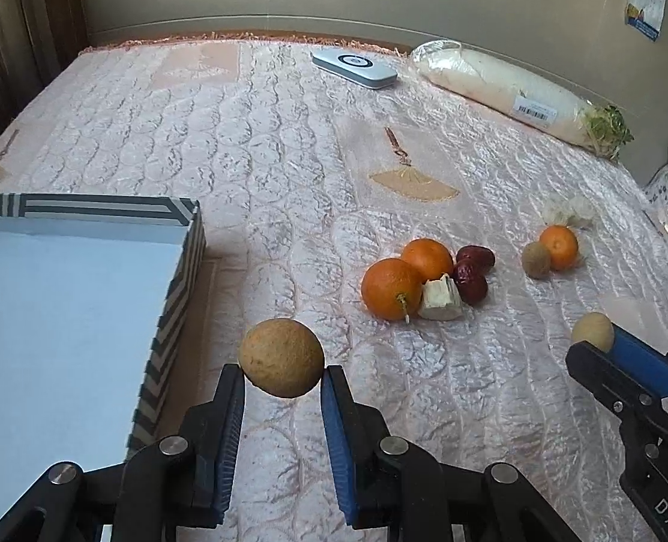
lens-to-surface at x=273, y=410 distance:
0.16 m
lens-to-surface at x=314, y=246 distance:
0.23 m
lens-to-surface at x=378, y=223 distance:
0.25 m
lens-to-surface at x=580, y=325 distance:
0.15 m
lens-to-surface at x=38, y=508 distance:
0.04 m
